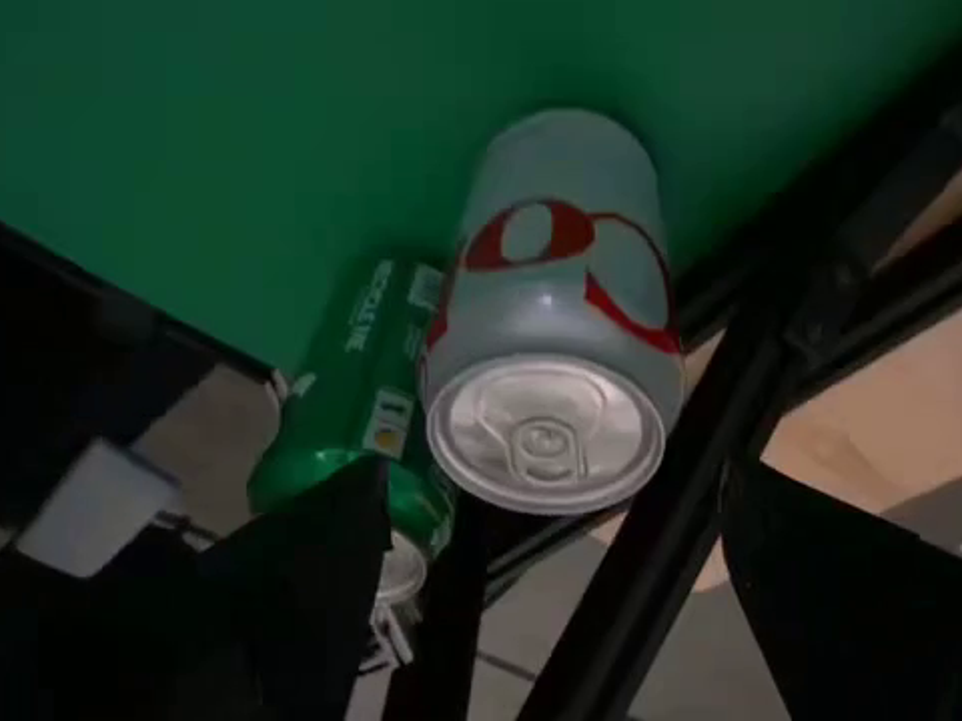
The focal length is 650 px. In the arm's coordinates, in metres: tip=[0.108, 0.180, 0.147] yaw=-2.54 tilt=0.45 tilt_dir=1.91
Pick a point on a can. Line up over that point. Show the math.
Can: pixel (552, 363)
Where the gripper would land: (570, 267)
Gap right in the image ≈ -0.002 m
Gap up in the image ≈ -0.011 m
Image right, in the arm's axes = (cos(yaw), sin(yaw)) = (cos(-2.54), sin(-2.54)) = (-0.824, -0.566)
Image up, in the arm's axes = (-sin(yaw), cos(yaw)) = (0.566, -0.824)
Move = gap right × image right + gap up × image up = -0.002 × (-0.824, -0.566) + (-0.011) × (0.566, -0.824) = (-0.005, 0.010) m
Goal = tip + move = (0.108, 0.180) + (-0.005, 0.010) = (0.103, 0.190) m
Distance to move = √((-0.005)² + 0.010²) = 0.011 m
Lined up before the move (within 0.02 m)? 0.011 < 0.02, so yes
